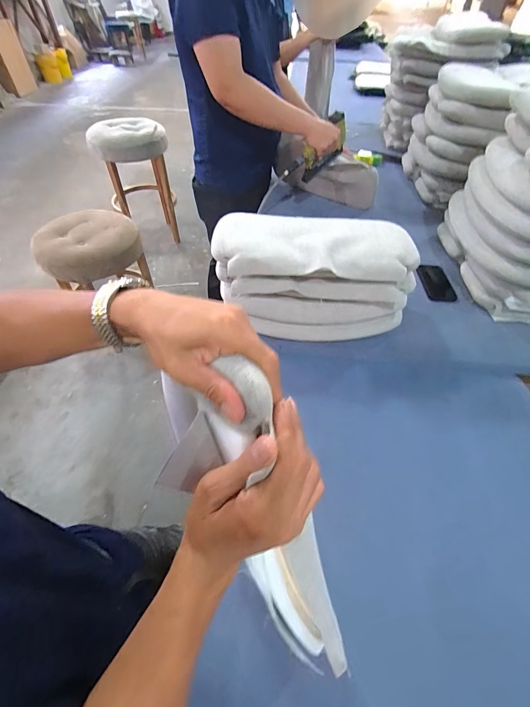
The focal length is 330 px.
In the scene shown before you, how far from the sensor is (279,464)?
0.736 ft

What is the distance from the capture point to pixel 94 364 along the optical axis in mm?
1970

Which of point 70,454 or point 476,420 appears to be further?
point 70,454

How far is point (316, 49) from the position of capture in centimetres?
159.5

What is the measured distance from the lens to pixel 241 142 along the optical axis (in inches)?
42.20

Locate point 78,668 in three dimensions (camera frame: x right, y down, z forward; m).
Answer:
(-0.153, 0.259, 0.274)

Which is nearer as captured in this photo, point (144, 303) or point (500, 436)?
point (144, 303)

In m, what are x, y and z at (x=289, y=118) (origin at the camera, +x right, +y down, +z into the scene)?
(0.073, -0.689, 0.945)

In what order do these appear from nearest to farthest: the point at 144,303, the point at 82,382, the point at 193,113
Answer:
the point at 144,303 < the point at 193,113 < the point at 82,382

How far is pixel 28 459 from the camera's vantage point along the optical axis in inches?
56.03

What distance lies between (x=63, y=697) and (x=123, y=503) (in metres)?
1.185

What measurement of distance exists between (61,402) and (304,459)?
173.9 cm

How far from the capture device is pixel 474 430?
0.736 meters

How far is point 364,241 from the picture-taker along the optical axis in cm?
69.1

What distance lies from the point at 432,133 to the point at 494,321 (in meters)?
0.806

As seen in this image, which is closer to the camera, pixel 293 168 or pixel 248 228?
pixel 248 228

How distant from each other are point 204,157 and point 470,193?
2.805 ft

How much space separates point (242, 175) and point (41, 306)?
3.854ft

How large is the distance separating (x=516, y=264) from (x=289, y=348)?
56.2cm

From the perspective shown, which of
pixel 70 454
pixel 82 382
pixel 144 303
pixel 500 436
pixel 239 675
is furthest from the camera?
pixel 82 382

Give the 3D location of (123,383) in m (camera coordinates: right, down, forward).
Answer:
(-0.753, 0.160, 1.740)

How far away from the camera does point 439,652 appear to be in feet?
1.925

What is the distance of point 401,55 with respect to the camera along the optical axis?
4.216 ft
